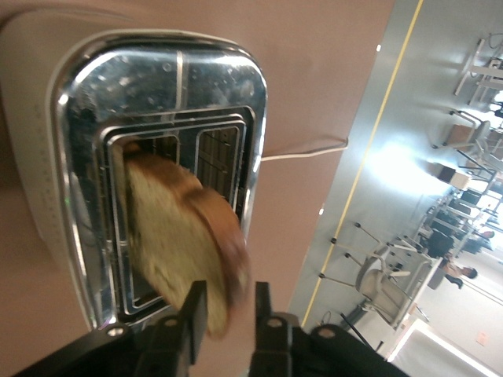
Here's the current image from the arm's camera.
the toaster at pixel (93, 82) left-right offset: left: 7 cm
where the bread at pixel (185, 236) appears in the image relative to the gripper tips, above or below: above
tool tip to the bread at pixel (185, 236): 4 cm
